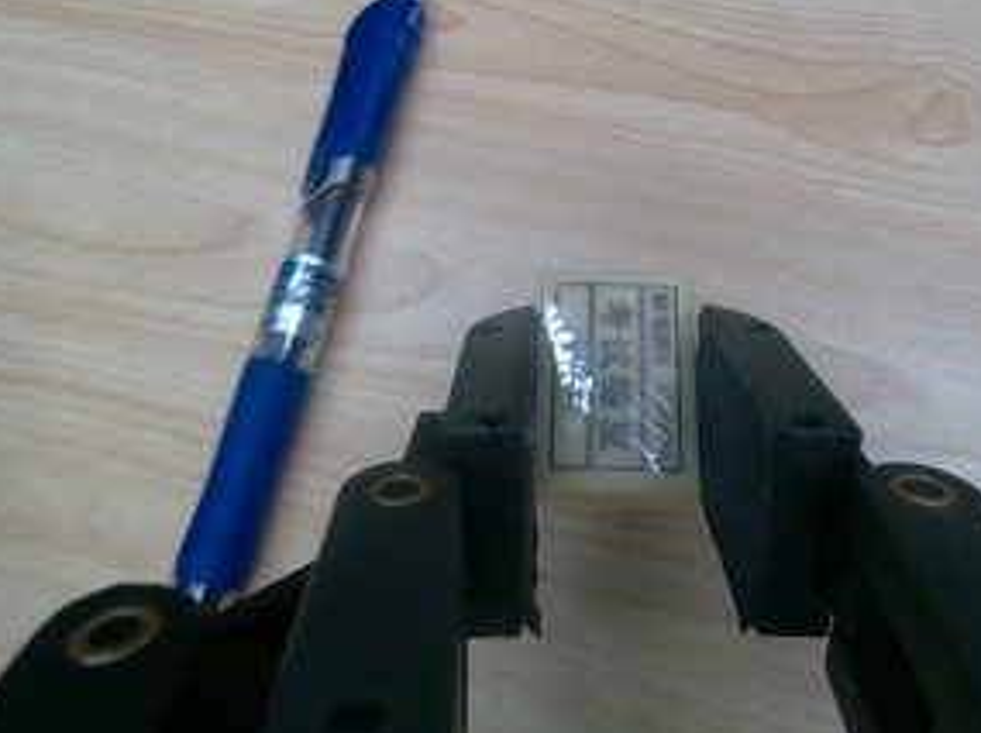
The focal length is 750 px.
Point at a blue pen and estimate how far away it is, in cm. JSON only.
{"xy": [314, 273], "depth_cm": 13.8}
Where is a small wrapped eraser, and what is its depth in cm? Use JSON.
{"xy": [614, 387], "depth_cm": 10.3}
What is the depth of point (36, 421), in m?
0.141
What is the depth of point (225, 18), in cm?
17.6
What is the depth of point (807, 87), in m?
0.156
